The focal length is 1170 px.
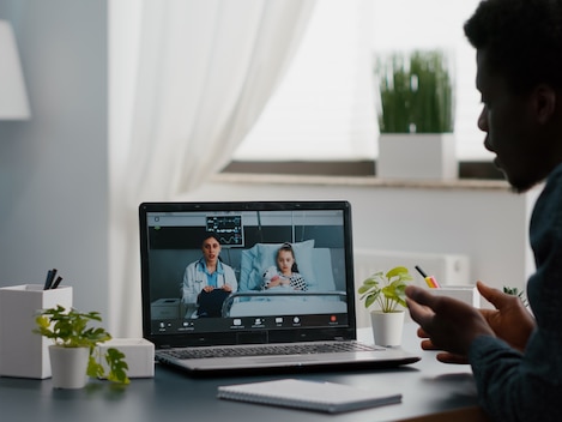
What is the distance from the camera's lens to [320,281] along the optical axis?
211cm

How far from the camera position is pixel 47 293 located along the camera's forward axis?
184 cm

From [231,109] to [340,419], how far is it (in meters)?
2.44

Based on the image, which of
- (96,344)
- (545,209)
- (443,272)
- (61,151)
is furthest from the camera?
(61,151)

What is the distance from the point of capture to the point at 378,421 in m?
1.53

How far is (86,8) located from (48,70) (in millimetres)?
321

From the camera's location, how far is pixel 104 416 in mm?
1573

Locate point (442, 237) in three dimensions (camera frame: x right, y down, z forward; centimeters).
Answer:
(51, 9, 369)

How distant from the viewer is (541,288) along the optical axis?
1.40 meters

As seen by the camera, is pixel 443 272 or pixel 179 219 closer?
pixel 179 219

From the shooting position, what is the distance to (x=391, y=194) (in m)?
3.83

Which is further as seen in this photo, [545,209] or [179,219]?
[179,219]

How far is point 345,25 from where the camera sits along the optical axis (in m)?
4.09

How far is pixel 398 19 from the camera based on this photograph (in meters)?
3.91

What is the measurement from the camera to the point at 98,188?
4.12 meters

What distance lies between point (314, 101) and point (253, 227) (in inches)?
84.7

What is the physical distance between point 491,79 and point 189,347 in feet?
2.48

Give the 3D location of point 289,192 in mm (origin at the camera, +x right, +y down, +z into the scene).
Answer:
(30, -66, 4129)

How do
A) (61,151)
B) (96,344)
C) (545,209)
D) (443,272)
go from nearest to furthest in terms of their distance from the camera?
(545,209) < (96,344) < (443,272) < (61,151)

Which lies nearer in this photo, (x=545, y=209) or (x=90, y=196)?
(x=545, y=209)

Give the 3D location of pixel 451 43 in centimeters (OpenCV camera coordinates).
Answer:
(55, -54, 376)

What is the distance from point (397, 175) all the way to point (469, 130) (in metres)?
0.27

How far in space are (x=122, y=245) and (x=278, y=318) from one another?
211 cm
